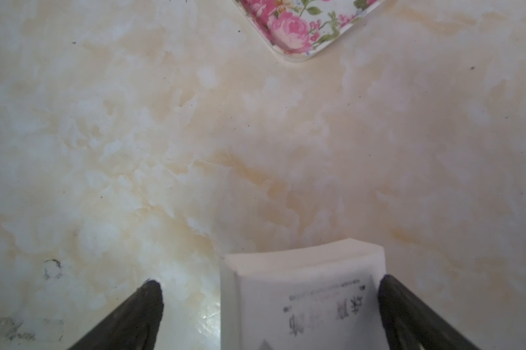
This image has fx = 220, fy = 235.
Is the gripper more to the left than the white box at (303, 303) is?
yes
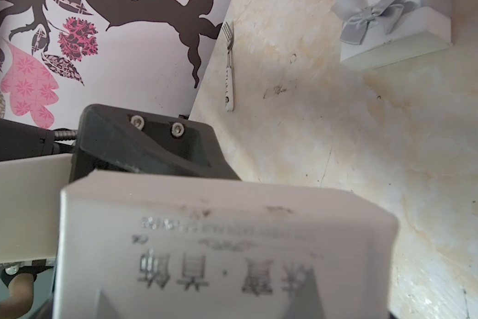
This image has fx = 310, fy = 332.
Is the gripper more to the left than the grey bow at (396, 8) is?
yes
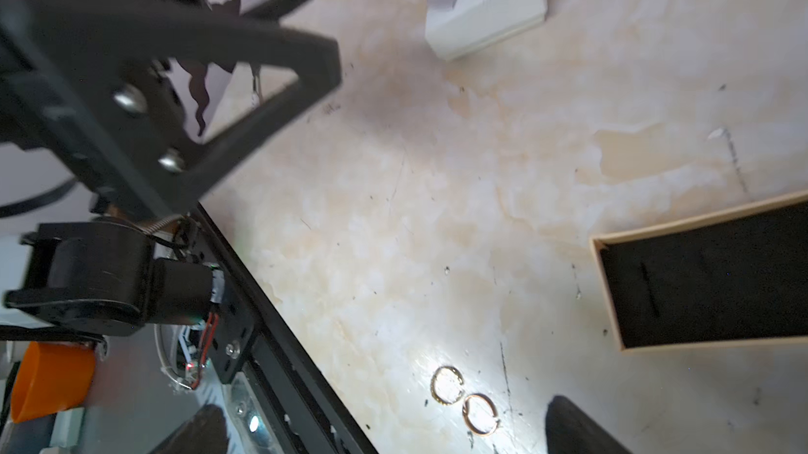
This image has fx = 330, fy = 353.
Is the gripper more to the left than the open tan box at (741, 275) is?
yes
